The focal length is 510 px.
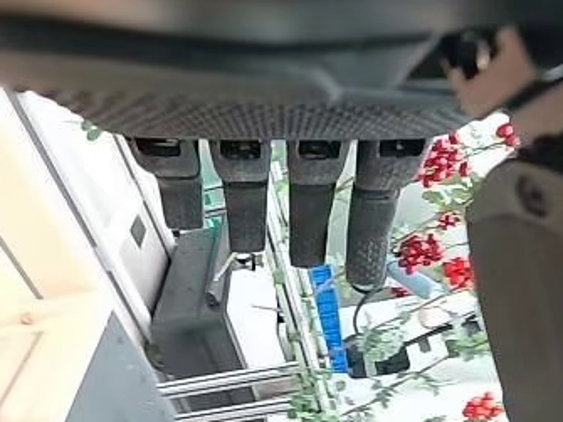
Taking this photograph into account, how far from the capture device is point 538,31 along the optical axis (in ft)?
0.179

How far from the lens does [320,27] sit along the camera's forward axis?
2.17 inches

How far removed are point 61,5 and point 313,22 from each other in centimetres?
2.5

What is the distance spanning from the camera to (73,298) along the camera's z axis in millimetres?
442

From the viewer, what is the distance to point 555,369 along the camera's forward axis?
7.3 cm

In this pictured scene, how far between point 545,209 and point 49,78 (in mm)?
61

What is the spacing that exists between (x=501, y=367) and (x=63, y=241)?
401 mm

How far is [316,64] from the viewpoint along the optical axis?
5.9cm

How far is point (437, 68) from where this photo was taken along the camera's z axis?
0.062 metres

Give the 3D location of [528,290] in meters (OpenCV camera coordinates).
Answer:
(0.035, 0.011, 0.072)

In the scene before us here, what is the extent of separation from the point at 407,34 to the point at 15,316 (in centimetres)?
47.4

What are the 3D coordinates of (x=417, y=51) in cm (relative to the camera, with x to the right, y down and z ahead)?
(1.5, -1.7, 5.9)

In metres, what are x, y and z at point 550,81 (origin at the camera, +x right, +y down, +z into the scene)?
(0.028, -0.013, 0.057)

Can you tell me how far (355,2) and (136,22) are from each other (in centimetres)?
2.2

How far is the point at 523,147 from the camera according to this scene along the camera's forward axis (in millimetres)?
66

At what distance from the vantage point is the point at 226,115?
7.3 centimetres

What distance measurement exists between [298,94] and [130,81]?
0.79 inches

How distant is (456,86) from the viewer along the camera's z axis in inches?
2.53
